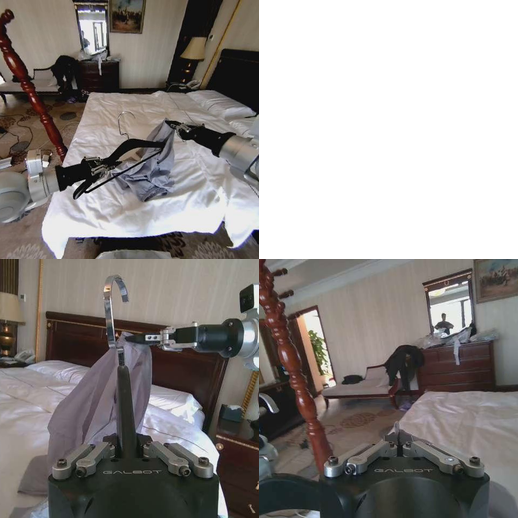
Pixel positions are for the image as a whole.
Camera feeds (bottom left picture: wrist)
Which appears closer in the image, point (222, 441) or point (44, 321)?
point (222, 441)

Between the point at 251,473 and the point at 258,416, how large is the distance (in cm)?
56.7

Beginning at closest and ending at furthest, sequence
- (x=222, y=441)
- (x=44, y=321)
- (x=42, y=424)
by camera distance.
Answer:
(x=42, y=424), (x=222, y=441), (x=44, y=321)

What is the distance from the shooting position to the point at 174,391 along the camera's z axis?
1.831 metres

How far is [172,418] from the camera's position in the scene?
4.033 feet

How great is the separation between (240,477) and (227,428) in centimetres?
31.3

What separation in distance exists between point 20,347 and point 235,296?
249.3 cm

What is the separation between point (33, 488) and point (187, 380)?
5.129 feet

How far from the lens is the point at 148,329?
193.4 centimetres

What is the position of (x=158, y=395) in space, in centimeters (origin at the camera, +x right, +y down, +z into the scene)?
(22.3, 5.3, 165.2)

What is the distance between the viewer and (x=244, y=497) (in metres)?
1.395

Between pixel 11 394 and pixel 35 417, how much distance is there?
402 mm

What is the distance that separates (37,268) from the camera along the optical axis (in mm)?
2400

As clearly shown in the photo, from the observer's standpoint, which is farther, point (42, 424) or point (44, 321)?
point (44, 321)

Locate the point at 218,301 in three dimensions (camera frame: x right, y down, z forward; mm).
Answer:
(707, -693, 1742)

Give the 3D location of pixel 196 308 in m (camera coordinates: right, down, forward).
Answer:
(0.553, -0.663, 1.815)

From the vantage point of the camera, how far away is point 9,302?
7.524 ft

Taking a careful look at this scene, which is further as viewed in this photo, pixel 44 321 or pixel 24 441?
pixel 44 321

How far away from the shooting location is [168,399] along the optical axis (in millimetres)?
1571

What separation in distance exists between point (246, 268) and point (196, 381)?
909 mm

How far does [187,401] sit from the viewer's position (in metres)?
1.609

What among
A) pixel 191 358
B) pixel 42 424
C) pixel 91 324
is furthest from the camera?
pixel 91 324

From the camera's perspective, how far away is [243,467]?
1.363m
